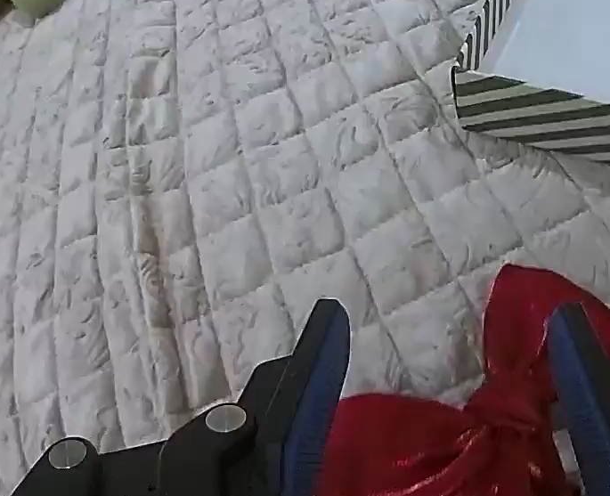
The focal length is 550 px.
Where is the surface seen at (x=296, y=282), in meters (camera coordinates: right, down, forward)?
(-0.003, 0.013, 0.211)

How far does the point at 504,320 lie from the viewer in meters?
0.162

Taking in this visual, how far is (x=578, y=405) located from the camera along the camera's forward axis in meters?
0.088

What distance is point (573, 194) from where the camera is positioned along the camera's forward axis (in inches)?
7.60

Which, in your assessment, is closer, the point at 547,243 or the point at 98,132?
the point at 547,243

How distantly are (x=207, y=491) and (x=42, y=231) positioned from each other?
0.243 meters

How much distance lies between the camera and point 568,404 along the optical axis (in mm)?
94

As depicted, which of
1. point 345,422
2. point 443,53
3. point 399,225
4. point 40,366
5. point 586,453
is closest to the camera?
point 586,453

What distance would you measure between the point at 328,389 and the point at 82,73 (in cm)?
32.0

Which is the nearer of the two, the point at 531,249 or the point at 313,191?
the point at 531,249

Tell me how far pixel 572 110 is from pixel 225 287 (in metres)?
0.149

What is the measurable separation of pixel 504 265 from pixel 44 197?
0.245m

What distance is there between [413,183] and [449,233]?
1.14 inches

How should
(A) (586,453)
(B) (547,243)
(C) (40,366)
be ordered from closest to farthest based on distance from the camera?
(A) (586,453)
(B) (547,243)
(C) (40,366)

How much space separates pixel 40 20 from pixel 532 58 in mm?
420

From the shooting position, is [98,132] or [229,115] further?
[98,132]

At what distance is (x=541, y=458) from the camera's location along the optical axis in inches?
5.09

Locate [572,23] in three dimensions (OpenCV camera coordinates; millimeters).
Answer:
(131, -113, 236)

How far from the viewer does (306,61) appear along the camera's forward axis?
27.9 centimetres

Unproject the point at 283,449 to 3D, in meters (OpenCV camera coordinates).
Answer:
(-0.004, 0.030, 0.080)

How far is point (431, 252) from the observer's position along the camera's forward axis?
0.199 meters

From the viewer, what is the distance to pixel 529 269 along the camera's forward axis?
0.563 feet

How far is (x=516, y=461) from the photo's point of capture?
13.2 cm
